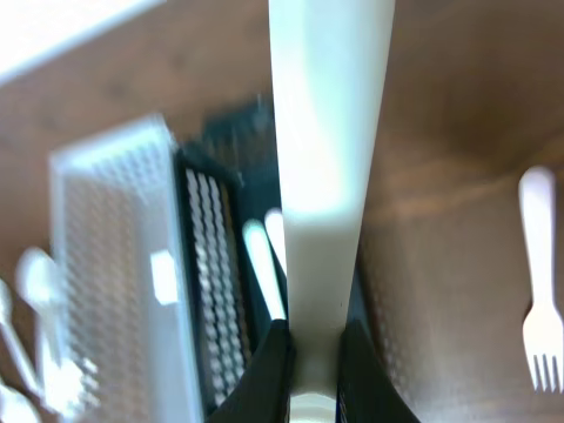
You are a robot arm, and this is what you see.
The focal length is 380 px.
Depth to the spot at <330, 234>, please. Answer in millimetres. 77 millimetres.
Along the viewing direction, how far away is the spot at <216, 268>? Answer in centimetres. 31.7 centimetres.
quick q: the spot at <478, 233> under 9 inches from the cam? No.
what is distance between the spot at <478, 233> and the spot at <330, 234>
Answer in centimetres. 26.1 centimetres.
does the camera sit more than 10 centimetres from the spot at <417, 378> Yes.
